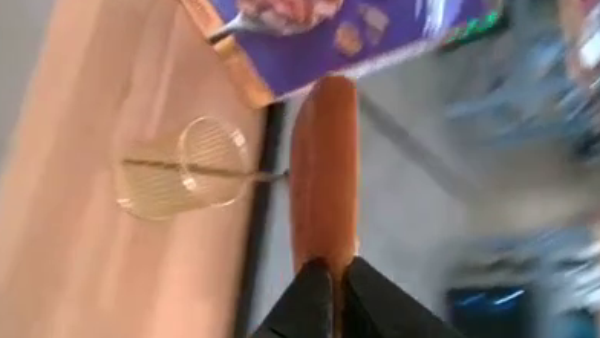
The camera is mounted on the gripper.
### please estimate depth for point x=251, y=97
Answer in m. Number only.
0.63

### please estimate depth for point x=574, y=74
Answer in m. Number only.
3.30

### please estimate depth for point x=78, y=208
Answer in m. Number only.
0.43

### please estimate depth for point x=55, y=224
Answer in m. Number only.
0.41

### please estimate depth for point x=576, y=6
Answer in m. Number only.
3.35

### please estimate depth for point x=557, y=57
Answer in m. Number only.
3.50

